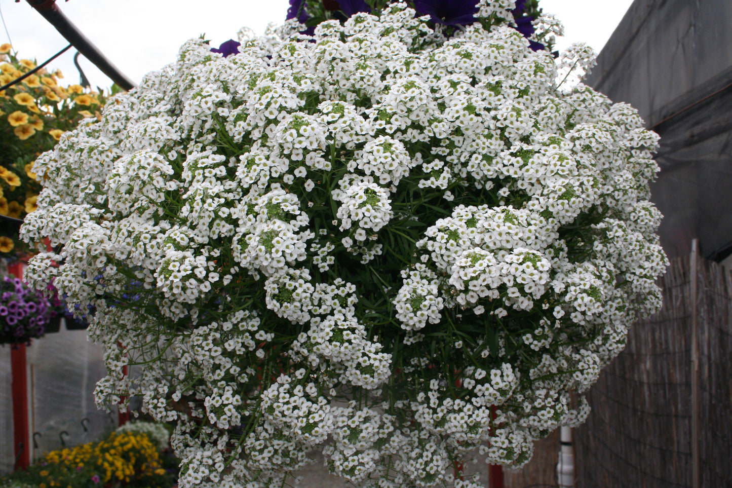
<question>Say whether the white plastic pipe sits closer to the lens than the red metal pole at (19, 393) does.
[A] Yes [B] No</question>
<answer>A</answer>
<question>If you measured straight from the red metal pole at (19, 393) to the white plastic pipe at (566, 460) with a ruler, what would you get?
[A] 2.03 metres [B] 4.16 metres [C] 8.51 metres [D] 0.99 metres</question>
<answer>A</answer>
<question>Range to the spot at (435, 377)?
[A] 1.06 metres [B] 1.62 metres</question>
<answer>B</answer>
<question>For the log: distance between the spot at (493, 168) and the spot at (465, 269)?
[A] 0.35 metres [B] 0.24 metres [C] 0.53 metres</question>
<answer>B</answer>
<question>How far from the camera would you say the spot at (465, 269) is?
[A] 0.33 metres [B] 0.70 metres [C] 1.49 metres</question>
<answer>C</answer>
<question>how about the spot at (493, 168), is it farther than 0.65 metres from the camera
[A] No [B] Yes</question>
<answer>B</answer>
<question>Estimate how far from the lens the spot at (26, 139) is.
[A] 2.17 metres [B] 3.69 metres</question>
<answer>A</answer>
